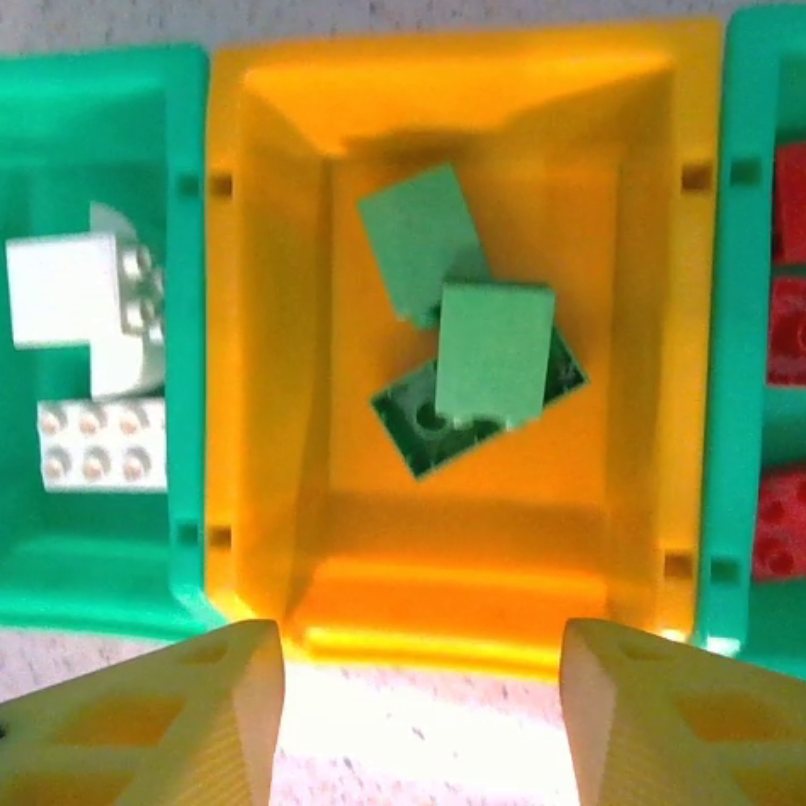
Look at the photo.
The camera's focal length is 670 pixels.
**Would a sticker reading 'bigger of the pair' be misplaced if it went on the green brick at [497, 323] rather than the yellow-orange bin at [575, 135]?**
yes

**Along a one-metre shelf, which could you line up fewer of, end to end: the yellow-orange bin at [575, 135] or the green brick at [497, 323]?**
the yellow-orange bin

